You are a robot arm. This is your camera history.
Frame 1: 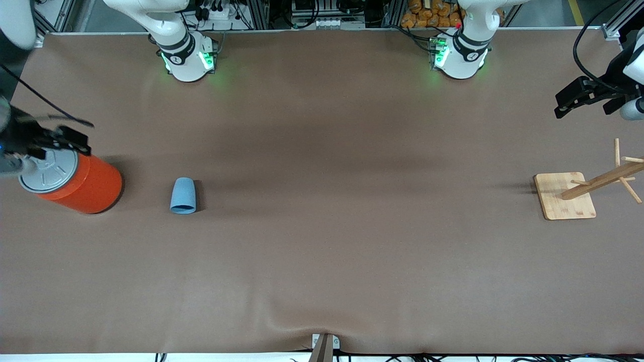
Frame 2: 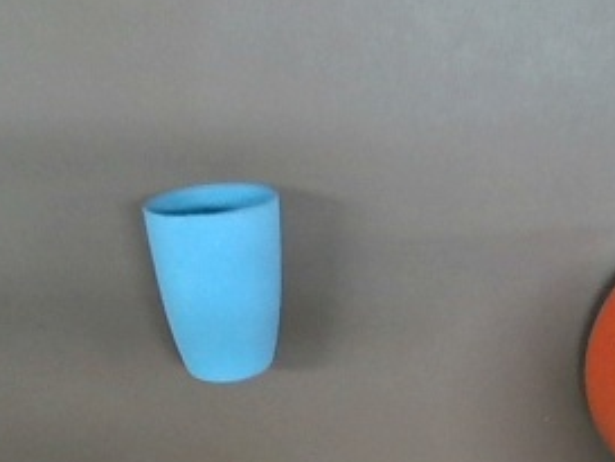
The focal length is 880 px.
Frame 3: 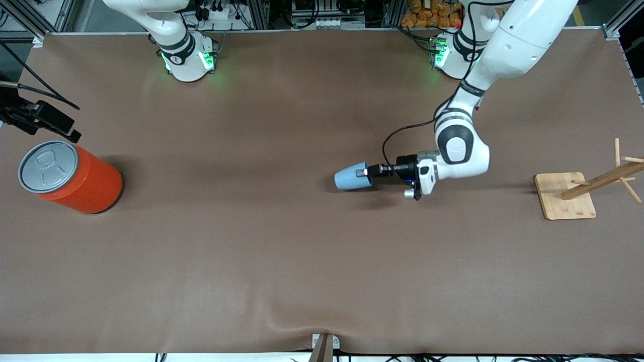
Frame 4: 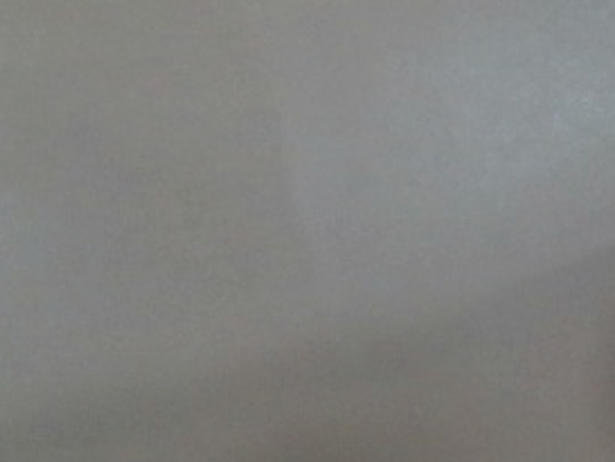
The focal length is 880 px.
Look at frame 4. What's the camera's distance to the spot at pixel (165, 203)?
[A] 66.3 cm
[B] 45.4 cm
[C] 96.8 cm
[A]
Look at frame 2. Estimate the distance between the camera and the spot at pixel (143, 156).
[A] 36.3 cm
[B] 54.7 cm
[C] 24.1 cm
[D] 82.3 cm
[B]
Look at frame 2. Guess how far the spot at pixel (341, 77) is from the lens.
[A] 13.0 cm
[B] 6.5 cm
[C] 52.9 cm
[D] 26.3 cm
[C]
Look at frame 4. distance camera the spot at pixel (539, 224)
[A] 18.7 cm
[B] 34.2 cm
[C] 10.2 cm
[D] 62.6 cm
[D]
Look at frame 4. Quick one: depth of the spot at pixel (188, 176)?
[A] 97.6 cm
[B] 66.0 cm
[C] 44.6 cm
[B]
